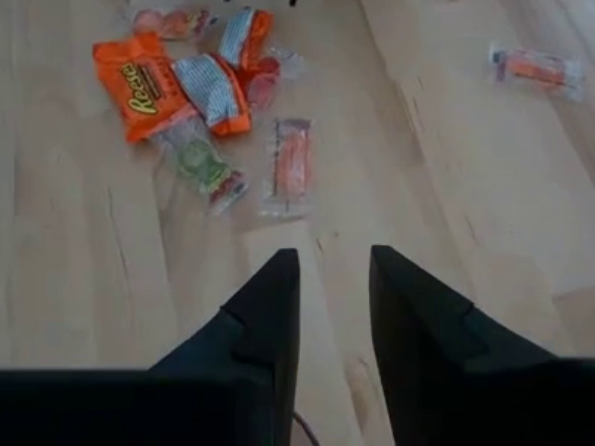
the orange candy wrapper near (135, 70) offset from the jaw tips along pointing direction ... 25.5 centimeters
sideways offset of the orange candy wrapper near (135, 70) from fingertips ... left 11.4 centimeters
